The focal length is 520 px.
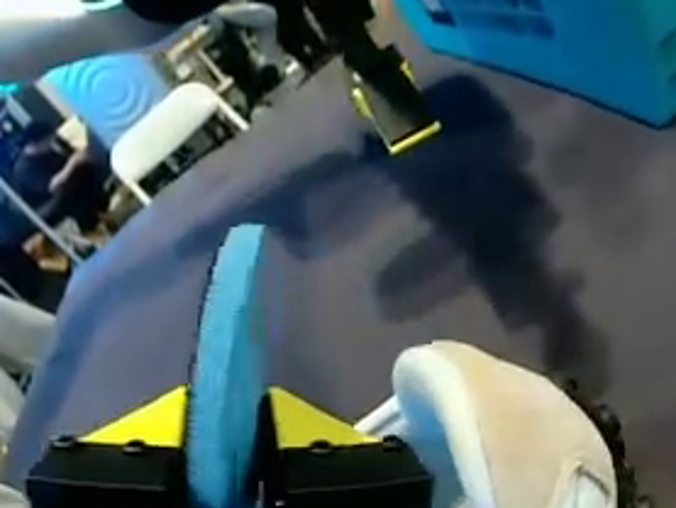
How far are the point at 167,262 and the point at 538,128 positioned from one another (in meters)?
0.441

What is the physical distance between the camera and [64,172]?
3242 mm

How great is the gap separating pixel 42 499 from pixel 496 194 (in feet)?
1.005

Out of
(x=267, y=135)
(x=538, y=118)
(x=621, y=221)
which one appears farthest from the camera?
(x=267, y=135)

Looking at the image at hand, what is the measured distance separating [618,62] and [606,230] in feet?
0.332

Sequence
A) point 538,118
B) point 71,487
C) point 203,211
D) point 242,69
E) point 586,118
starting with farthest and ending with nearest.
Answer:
point 242,69 > point 203,211 > point 538,118 > point 586,118 > point 71,487

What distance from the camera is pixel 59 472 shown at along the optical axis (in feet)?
0.238

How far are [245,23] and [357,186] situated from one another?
9.980ft

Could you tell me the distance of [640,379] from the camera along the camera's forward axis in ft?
0.602

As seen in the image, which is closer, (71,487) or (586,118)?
(71,487)

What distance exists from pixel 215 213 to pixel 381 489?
55.2cm

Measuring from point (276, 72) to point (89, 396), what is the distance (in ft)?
10.923

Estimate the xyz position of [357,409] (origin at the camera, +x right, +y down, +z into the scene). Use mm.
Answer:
(13, 83, 268)

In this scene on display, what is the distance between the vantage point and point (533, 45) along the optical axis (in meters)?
0.338

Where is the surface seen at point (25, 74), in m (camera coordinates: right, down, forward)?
(-0.290, -0.168, 0.397)

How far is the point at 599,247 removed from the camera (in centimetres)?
24.3

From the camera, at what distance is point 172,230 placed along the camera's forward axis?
66.4 cm

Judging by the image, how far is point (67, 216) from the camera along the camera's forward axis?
3.321 meters

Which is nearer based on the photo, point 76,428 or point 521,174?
point 521,174

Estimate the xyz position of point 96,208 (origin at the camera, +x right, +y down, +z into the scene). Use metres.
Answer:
(-1.816, -0.325, 3.570)

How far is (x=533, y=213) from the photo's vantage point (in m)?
0.290

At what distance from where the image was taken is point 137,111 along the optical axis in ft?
9.388

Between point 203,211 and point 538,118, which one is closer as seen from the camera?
point 538,118
